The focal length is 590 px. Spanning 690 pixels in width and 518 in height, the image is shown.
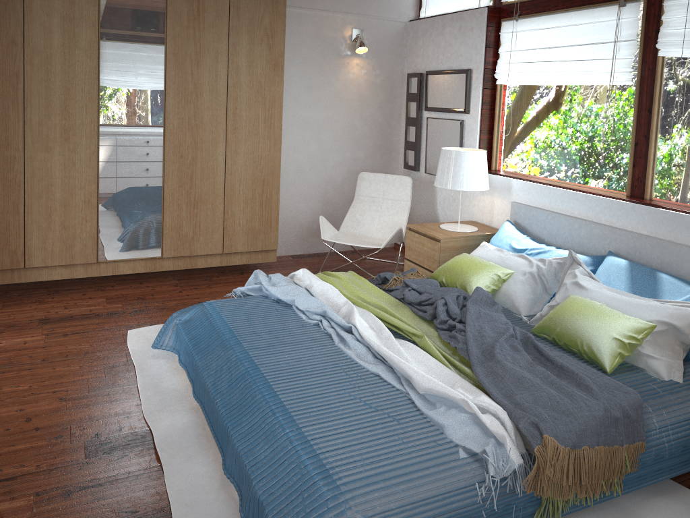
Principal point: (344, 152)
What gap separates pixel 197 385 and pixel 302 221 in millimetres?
2802

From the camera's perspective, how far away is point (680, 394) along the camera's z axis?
2.37 meters

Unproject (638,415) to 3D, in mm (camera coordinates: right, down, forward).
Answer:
(1058, 950, 2120)

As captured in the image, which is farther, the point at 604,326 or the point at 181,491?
the point at 604,326

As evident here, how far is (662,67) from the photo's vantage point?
11.1 ft

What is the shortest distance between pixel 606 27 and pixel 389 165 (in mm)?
2513

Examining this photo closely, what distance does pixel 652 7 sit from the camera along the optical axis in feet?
11.2

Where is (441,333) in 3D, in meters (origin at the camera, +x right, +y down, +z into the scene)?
(0.43, 0.81, 2.64)

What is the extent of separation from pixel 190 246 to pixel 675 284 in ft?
10.3

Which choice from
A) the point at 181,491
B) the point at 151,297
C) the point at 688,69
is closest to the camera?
the point at 181,491

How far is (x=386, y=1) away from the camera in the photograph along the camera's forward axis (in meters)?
5.50

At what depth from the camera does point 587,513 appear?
6.76ft

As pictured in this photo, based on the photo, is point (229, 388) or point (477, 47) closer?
point (229, 388)

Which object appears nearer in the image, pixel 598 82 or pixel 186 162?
pixel 598 82

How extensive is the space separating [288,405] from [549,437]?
0.90 metres

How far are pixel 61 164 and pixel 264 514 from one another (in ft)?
9.51

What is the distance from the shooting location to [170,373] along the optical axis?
9.70 ft

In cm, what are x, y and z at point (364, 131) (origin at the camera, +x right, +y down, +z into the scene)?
(19, -20, 554)

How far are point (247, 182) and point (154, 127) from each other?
2.61ft

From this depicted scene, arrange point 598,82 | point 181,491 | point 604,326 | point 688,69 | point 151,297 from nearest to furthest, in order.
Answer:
point 181,491, point 604,326, point 688,69, point 598,82, point 151,297

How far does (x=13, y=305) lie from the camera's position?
3.81 m

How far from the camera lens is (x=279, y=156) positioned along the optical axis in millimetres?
4569

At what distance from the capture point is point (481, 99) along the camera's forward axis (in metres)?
4.64
